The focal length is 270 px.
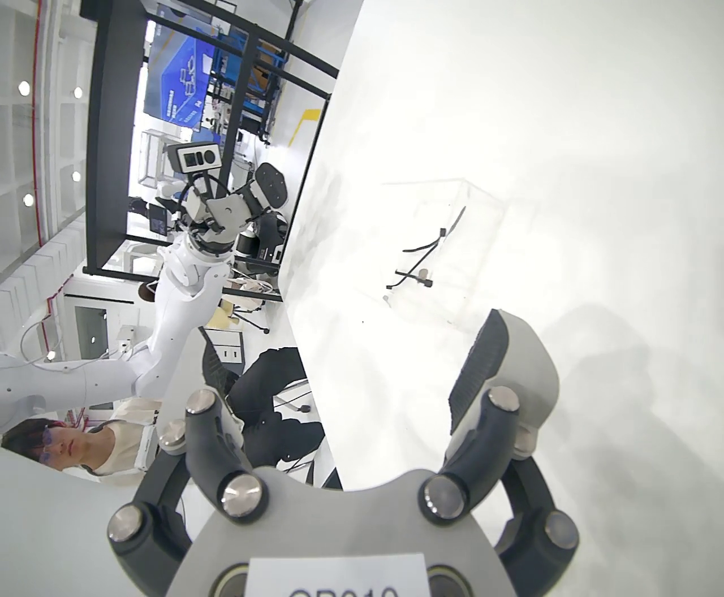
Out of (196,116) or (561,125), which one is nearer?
(561,125)

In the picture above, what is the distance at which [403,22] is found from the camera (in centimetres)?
31.7

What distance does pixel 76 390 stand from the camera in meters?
0.46

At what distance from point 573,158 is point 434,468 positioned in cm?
22.0

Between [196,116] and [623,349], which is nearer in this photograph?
[623,349]

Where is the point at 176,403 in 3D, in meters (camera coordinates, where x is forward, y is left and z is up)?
(0.083, 0.053, -0.031)

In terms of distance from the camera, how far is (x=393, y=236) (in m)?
0.28

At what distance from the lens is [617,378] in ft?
0.38

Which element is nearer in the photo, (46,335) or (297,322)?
(297,322)

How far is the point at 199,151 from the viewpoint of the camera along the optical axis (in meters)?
0.38

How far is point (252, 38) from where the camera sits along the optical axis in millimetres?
673

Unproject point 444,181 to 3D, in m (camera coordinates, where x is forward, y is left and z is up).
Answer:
(0.226, -0.078, 0.102)

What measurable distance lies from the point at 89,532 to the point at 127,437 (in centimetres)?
75.8

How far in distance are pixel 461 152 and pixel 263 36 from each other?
31.06 inches

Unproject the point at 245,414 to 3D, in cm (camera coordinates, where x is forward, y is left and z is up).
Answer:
(100.6, 38.5, -41.3)

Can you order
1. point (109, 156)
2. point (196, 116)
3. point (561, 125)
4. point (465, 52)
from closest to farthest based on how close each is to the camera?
point (561, 125), point (465, 52), point (109, 156), point (196, 116)

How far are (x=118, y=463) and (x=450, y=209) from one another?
4.023 ft

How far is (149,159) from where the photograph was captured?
139.35 inches

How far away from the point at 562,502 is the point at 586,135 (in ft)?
0.63

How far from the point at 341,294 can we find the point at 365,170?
164 mm

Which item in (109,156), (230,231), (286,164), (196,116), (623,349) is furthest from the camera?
(196,116)

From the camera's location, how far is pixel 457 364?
7.59 inches

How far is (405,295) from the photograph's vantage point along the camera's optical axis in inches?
9.79
